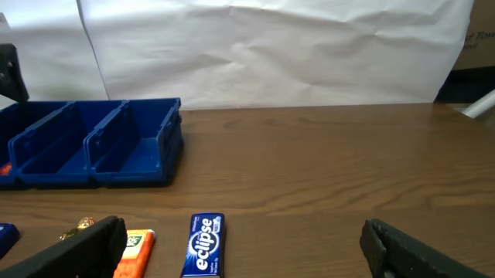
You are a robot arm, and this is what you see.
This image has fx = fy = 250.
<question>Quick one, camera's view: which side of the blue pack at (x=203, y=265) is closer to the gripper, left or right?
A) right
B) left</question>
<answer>A</answer>
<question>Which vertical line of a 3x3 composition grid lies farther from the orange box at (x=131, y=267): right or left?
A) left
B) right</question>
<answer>B</answer>
